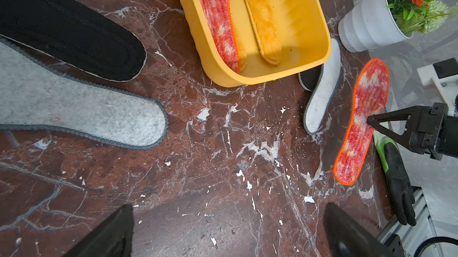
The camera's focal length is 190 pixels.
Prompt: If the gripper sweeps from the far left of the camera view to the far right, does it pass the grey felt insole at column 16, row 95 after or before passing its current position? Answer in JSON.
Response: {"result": "before"}

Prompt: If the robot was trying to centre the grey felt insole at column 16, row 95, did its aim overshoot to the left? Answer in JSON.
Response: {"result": "no"}

